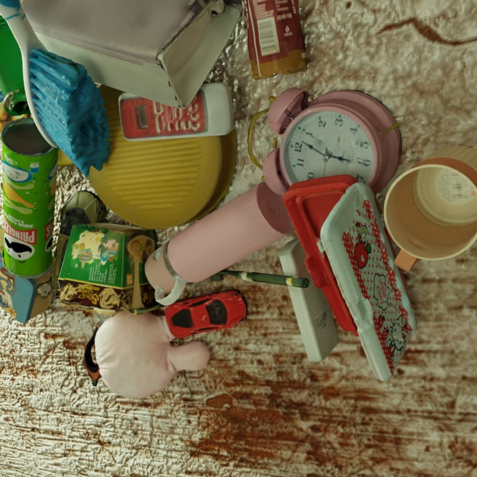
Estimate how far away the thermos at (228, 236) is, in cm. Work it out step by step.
Opposite edges: (149, 281), (284, 203)
Physical size across the view ~ 18.2 cm
Apparent size = sqrt((284 - 149)**2 + (281 - 203)**2) = 156 px
Focal length ~ 630 px
Depth = focal length * physical size / apparent size = 630 * 18.2 / 156 = 73.5 cm
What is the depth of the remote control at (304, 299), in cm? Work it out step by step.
Opposite edges: (292, 240), (325, 357)
Physical size across the view ~ 13.7 cm
Apparent size = sqrt((325 - 292)**2 + (357 - 240)**2) = 122 px
Depth = focal length * physical size / apparent size = 630 * 13.7 / 122 = 70.7 cm
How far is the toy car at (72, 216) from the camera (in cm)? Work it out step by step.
Opposite edges: (106, 206), (51, 283)
Physical size across the view ~ 13.1 cm
Apparent size = sqrt((106 - 51)**2 + (283 - 206)**2) = 95 px
Depth = focal length * physical size / apparent size = 630 * 13.1 / 95 = 86.9 cm
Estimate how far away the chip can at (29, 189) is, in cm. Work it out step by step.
Opposite edges: (29, 118), (31, 277)
Physical size across the view ~ 21.3 cm
Apparent size = sqrt((31 - 29)**2 + (277 - 118)**2) = 159 px
Depth = focal length * physical size / apparent size = 630 * 21.3 / 159 = 84.4 cm
